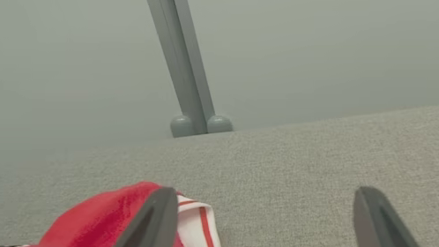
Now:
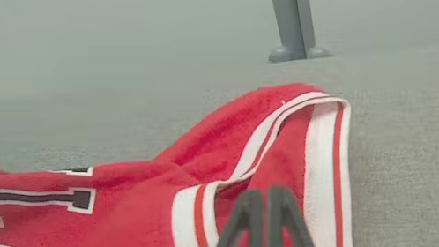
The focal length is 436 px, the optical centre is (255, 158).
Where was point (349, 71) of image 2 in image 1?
[225, 152]
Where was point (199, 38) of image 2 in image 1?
[97, 109]
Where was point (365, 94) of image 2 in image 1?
[237, 179]
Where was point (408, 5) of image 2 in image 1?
[299, 76]
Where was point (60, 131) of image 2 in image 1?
out of view
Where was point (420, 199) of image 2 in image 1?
out of view
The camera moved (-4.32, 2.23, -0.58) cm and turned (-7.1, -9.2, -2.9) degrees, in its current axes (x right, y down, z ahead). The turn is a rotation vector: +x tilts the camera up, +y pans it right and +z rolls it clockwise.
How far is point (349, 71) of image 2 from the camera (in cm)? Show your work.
Match in image 1: (225, 152)
Lens distortion: small
Corrected for the turn = (225, 152) rotated by (7.1, 9.2, 2.9) degrees = (297, 98)
Parallax in x = 297 - 349 = -52 px
Pixels from centre = 297 - 255 = 42 px
Depth = (focal length * move right - pixels from centre * move ahead) / parallax = (436 * (-4.32) - 42 * (-0.58)) / (-52) = (-1883.52 - (-24.36)) / (-52) = -1859.16 / (-52) = 35.8 cm
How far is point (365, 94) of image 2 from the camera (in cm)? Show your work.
Match in image 1: (237, 179)
Lens distortion: small
Corrected for the turn = (237, 179) rotated by (7.1, 9.2, 2.9) degrees = (308, 126)
Parallax in x = 308 - 365 = -57 px
Pixels from centre = 308 - 255 = 53 px
Depth = (focal length * move right - pixels from centre * move ahead) / parallax = (436 * (-4.32) - 53 * (-0.58)) / (-57) = (-1883.52 - (-30.74)) / (-57) = -1852.78 / (-57) = 32.5 cm
